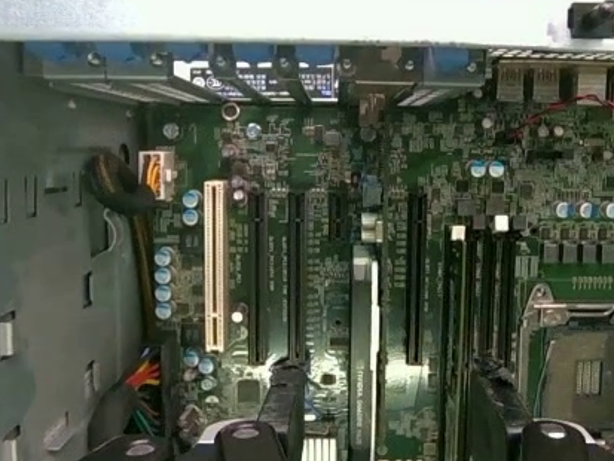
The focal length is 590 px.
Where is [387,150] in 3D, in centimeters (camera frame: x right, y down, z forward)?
(4.1, -4.1, 29.7)

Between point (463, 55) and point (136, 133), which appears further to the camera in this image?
point (136, 133)

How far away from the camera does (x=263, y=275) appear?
307 mm

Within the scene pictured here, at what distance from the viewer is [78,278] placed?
0.245 metres

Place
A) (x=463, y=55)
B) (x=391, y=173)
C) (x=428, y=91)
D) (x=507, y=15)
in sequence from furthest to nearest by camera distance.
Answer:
(x=391, y=173) → (x=428, y=91) → (x=463, y=55) → (x=507, y=15)

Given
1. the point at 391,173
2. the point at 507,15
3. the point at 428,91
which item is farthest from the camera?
the point at 391,173

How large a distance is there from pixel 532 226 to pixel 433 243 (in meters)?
0.053

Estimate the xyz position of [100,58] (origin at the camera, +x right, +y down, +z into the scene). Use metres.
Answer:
(-0.066, -0.055, 0.191)

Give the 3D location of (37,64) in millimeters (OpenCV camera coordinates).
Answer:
(-86, -53, 192)

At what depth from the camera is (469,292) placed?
300mm

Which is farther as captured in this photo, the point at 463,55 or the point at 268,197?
the point at 268,197

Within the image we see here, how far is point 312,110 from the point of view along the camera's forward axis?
29.7 centimetres

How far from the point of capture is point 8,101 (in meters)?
0.188

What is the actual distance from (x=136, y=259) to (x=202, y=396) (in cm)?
8.0

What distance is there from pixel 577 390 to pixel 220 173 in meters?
0.222

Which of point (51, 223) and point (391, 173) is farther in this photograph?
point (391, 173)

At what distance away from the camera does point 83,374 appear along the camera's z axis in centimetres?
25.3

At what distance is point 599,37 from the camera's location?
0.144 metres

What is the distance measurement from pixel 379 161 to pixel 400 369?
11.1cm

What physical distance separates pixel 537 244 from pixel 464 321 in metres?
0.056

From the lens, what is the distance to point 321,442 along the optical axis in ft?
1.042

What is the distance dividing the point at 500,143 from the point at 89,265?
203 millimetres

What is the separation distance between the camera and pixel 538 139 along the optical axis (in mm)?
291
